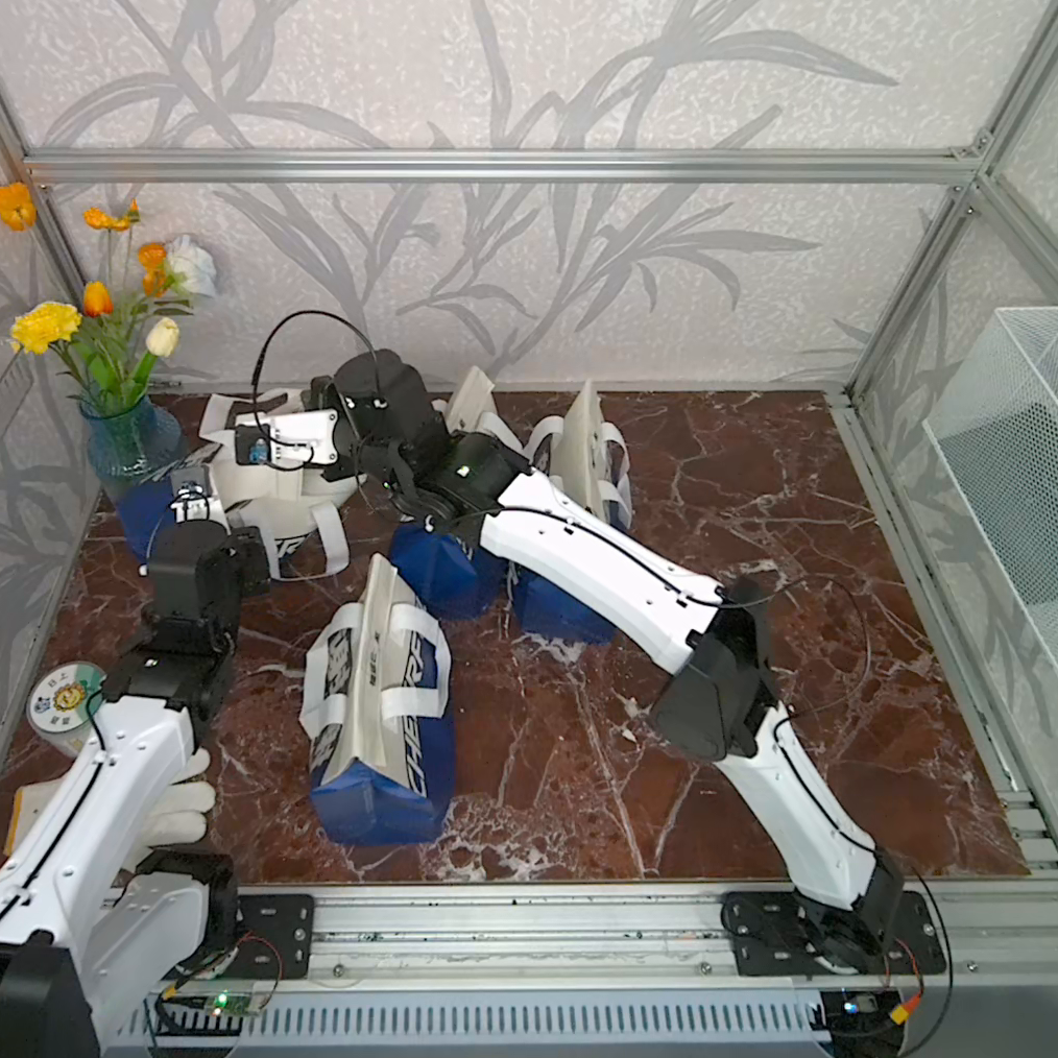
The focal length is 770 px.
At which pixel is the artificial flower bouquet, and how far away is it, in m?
(109, 345), 0.932 m
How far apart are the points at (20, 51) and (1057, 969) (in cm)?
143.9
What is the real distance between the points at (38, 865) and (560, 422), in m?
0.64
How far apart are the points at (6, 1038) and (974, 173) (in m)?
1.22
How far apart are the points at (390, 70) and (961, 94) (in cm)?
67.7
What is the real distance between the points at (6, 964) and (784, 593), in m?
0.90
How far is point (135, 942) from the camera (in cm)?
54.2
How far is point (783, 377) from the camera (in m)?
1.27
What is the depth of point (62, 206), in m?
1.01
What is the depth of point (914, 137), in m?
0.96
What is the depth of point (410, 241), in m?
1.07
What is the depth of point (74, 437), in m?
1.12
